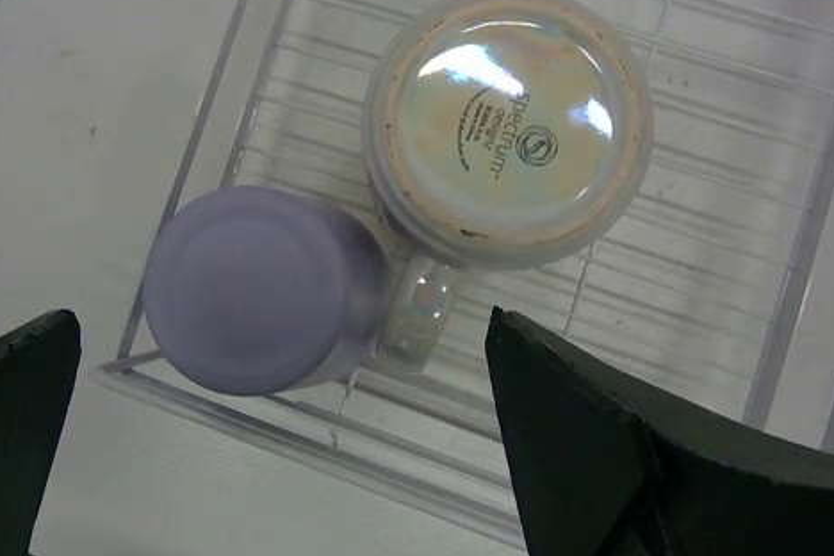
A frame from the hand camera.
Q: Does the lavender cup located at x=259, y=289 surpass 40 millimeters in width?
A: yes
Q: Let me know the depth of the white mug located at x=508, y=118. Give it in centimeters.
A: roughly 20.9 centimeters
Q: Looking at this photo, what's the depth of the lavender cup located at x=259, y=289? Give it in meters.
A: roughly 0.199 meters
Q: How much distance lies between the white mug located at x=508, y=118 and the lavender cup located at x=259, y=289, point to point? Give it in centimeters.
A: roughly 9.1 centimeters
